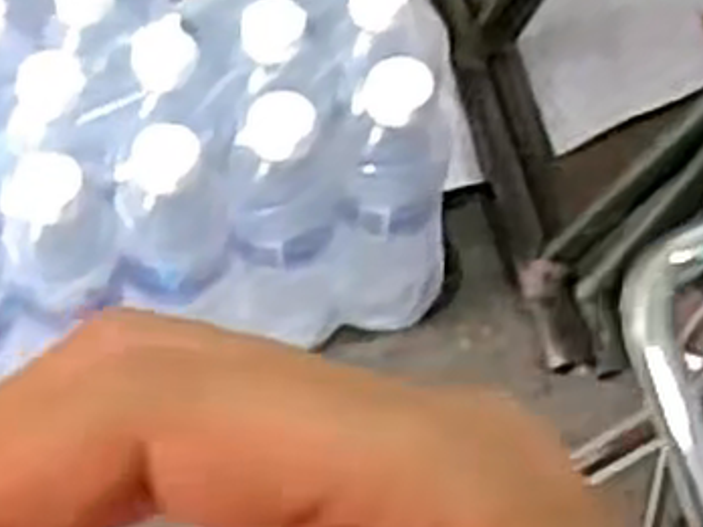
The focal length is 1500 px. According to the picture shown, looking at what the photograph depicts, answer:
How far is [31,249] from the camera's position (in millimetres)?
767

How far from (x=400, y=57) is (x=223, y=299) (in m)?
0.205

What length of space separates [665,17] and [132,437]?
94.1 cm

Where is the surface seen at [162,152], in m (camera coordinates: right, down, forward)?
(-0.094, -0.056, 0.746)

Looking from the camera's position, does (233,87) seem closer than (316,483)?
No

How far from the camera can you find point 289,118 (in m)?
0.762

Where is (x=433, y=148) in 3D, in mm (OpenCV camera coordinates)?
(43, -61, 809)

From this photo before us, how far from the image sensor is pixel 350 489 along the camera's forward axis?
184mm

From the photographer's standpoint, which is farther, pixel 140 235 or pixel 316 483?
pixel 140 235

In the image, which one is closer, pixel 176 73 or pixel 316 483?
pixel 316 483

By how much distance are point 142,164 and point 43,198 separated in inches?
2.06

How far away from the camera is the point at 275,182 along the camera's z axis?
2.592 feet

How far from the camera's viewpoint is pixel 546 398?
928 mm

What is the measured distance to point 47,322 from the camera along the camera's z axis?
0.804 metres

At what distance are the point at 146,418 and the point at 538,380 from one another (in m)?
0.761

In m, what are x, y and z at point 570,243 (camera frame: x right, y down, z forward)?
(0.130, -0.012, 0.921)

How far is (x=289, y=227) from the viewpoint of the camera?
803 millimetres

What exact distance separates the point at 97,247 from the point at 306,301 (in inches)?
6.74

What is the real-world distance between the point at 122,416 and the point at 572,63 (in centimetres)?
91.5

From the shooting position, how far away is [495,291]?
959 millimetres

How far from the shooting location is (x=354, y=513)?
0.601ft
